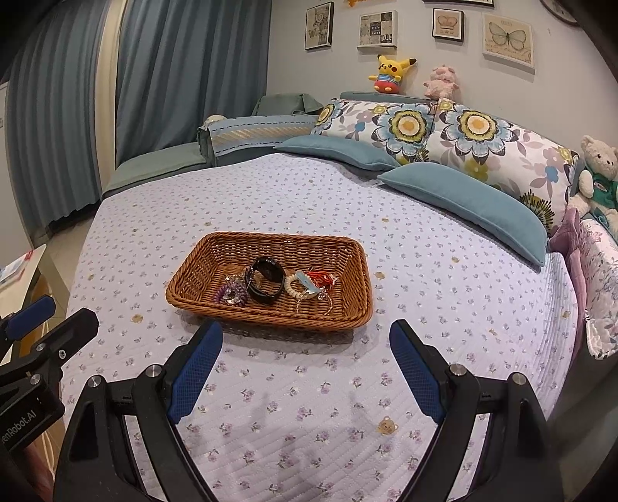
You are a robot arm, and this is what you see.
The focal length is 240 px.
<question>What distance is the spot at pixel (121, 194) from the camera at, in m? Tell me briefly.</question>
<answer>The spot at pixel (121, 194) is at a depth of 0.778 m.</answer>
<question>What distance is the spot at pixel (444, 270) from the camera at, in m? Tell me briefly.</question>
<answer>The spot at pixel (444, 270) is at a depth of 0.466 m.</answer>
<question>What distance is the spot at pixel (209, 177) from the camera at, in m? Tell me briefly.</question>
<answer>The spot at pixel (209, 177) is at a depth of 0.901 m.</answer>
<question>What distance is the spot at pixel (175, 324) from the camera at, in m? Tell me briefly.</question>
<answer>The spot at pixel (175, 324) is at a depth of 0.313 m.</answer>
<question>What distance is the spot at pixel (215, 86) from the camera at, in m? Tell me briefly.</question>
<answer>The spot at pixel (215, 86) is at a depth of 1.763 m.</answer>
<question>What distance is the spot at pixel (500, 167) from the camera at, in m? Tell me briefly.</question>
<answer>The spot at pixel (500, 167) is at a depth of 0.587 m.</answer>
